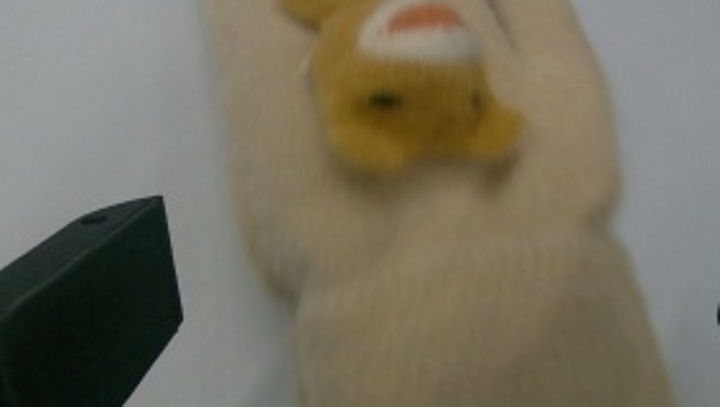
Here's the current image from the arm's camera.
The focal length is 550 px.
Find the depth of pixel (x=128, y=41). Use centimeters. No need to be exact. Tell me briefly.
That's 19 cm.
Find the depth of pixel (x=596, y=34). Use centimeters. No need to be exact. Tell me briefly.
That's 18 cm.
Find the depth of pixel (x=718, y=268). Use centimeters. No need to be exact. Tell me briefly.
That's 14 cm.
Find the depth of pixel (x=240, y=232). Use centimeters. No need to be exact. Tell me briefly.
That's 16 cm.
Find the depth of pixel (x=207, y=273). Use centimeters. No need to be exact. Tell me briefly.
That's 15 cm.
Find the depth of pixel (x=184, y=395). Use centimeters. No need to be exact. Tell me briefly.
That's 14 cm.
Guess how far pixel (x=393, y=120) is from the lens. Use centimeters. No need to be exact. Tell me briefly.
15 cm, roughly.
